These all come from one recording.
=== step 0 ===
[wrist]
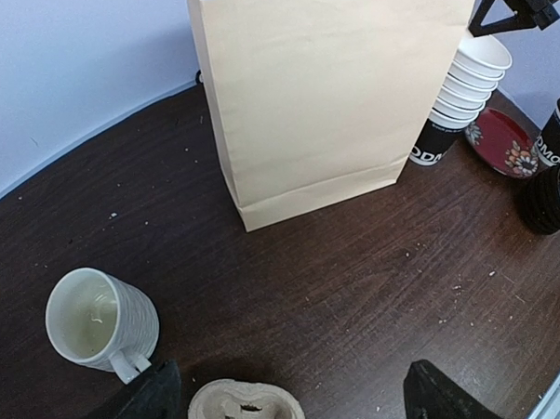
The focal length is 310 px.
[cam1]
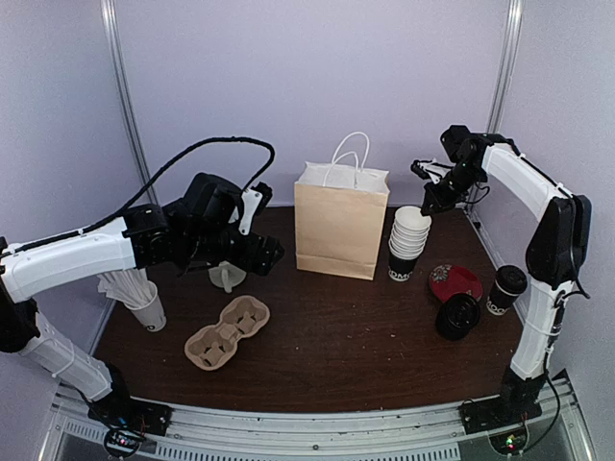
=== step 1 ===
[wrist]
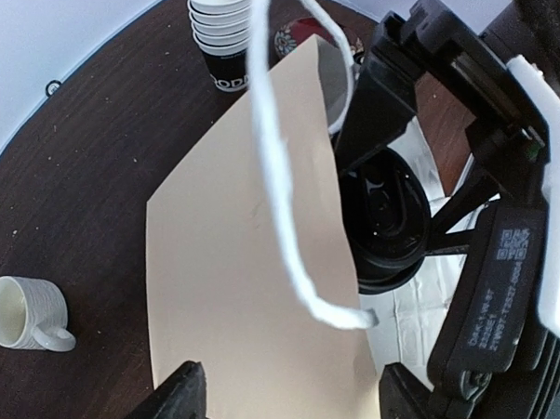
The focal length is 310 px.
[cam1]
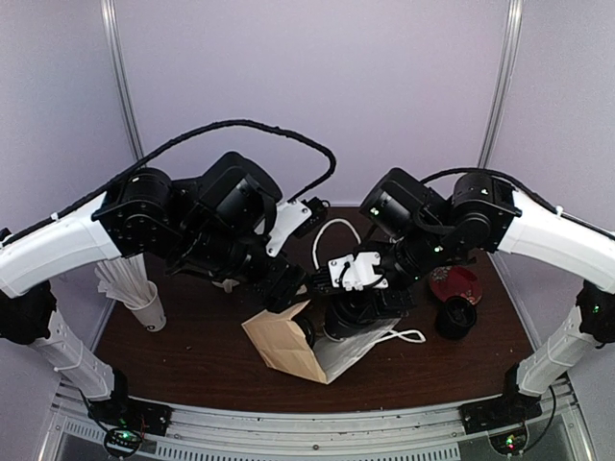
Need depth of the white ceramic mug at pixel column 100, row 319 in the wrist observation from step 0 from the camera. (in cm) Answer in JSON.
{"value_cm": 30.4}
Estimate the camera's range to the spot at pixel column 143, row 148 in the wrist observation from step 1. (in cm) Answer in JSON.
{"value_cm": 43.9}
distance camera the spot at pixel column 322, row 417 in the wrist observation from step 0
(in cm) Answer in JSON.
{"value_cm": 26.6}
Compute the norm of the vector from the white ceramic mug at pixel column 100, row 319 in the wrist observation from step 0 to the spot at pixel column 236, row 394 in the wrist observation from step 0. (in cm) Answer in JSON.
{"value_cm": 18.2}
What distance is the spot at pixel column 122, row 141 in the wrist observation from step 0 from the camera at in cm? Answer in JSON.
{"value_cm": 44.9}
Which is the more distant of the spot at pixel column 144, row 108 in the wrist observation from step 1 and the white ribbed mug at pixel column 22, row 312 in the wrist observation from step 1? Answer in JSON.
{"value": "spot at pixel column 144, row 108 in the wrist observation from step 1"}
